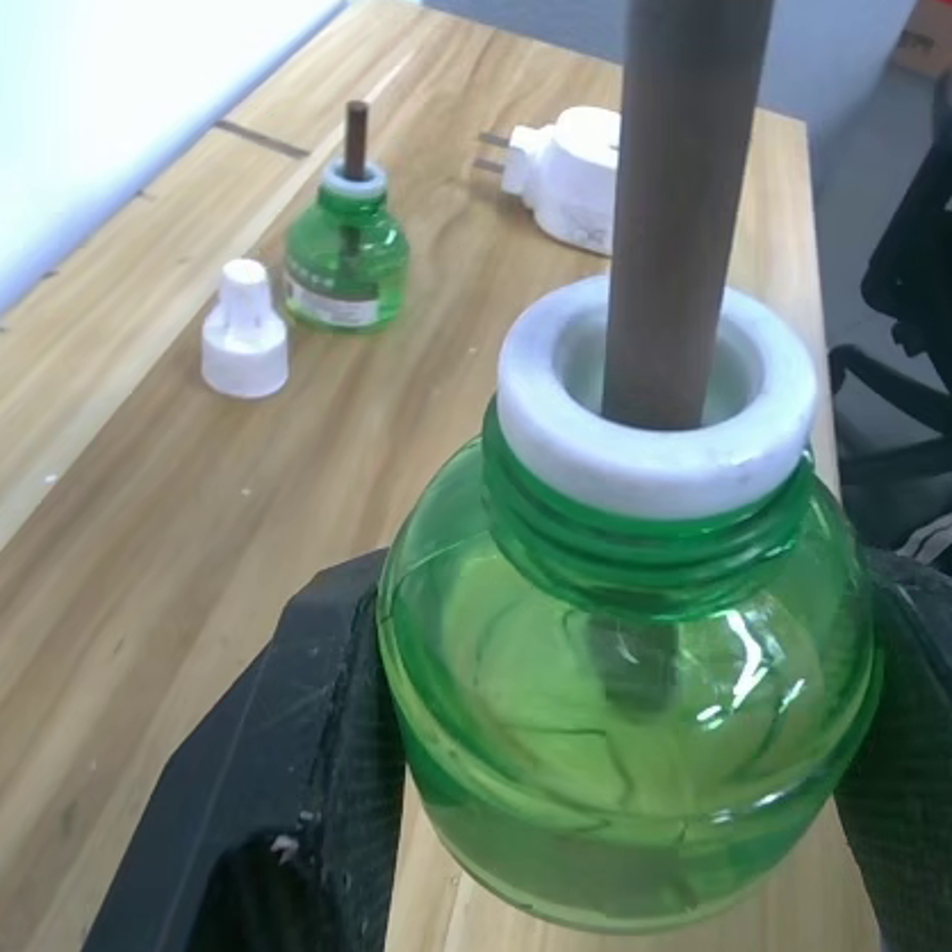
1. width of the loose white pointed cap located at (244, 333) more than 3.6 cm? (yes/no)
no
2. the move from the loose white pointed cap located at (244, 333) to the bare dark wick located at (356, 137) in camera left/right, up/down, forward/back? (in centimeters)
right: 3.0 cm, up: 6.2 cm, forward: 1.3 cm
